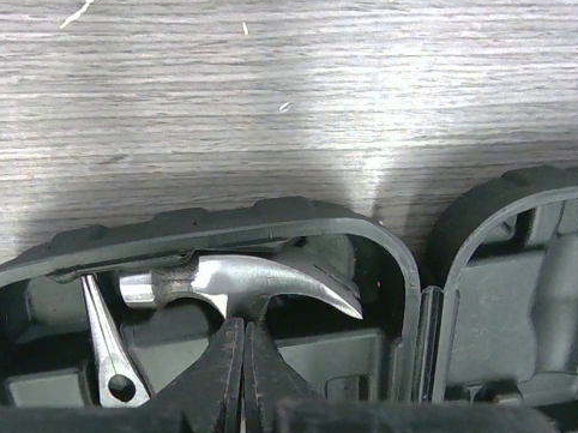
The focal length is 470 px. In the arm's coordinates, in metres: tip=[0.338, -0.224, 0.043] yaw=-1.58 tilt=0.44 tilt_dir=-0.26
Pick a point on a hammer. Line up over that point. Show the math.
Hammer: pixel (224, 280)
Where the gripper would land: (230, 289)
Offset right in the picture ≈ -0.004 m
Offset up in the picture ≈ 0.019 m
Picture right, in the arm's axes = (cos(yaw), sin(yaw)) = (cos(-1.58), sin(-1.58)) = (-0.009, -1.000)
Picture up, in the arm's axes = (-sin(yaw), cos(yaw)) = (1.000, -0.009)
Move = offset right × picture right + offset up × picture up = -0.004 × (-0.009, -1.000) + 0.019 × (1.000, -0.009) = (0.019, 0.004) m
Goal = tip + move = (0.338, -0.224) + (0.019, 0.004) = (0.357, -0.220) m
Distance to move = √(0.019² + 0.004²) = 0.019 m
Lined up before the move (within 0.02 m)? 0.019 < 0.02, so yes
